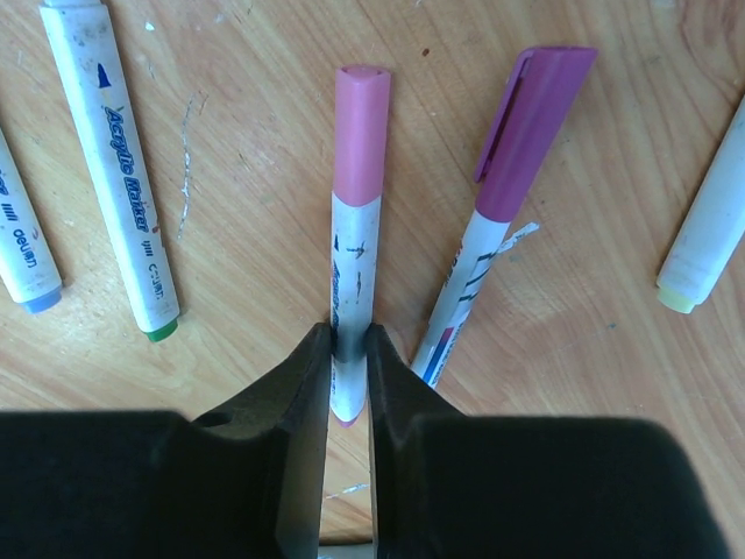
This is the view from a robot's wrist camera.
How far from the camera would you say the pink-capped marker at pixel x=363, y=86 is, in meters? 0.096 m or so.
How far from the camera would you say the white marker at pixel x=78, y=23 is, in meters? 0.091 m or so.
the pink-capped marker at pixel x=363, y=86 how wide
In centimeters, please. roughly 1.2 cm
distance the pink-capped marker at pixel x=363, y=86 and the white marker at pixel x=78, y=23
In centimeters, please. It comes to 5.9 cm.
